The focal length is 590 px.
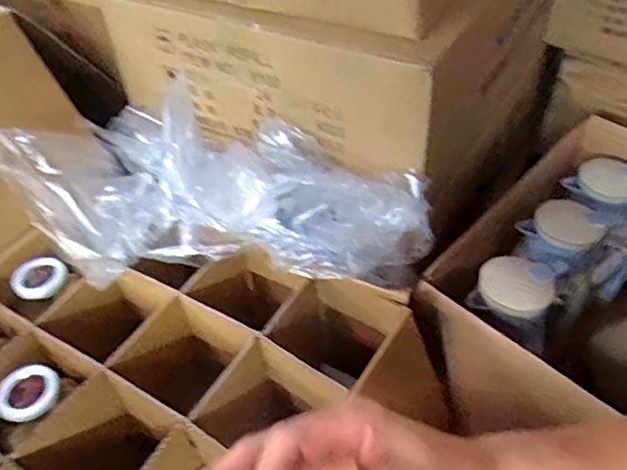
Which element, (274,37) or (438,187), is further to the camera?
(438,187)

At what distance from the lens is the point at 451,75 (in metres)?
1.138

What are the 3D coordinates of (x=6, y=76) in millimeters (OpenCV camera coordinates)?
(-377, -194, 728)

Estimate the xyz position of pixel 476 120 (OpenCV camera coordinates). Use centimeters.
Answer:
(33.2, -23.3, 119.8)

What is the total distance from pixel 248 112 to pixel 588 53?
2.074ft

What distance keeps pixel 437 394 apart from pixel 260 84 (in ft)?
1.343

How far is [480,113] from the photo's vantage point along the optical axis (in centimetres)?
118.2

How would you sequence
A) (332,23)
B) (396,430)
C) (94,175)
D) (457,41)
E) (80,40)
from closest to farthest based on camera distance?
(396,430), (332,23), (94,175), (80,40), (457,41)

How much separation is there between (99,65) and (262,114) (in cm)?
38.2

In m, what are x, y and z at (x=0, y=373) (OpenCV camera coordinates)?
(-0.336, 0.149, 0.636)

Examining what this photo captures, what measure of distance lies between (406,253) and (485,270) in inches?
5.81

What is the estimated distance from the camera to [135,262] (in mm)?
672

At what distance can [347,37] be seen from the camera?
634mm

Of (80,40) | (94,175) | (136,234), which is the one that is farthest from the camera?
(80,40)

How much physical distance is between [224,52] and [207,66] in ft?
0.119

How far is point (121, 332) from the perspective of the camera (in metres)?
0.806

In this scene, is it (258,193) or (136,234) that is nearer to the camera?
(258,193)

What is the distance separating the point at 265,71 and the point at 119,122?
0.807ft

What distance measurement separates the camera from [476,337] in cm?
65.0

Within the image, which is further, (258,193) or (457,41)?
(457,41)

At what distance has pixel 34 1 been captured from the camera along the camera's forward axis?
928 millimetres

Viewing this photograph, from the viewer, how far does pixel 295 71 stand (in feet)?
2.128

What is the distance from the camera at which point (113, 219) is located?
0.671m
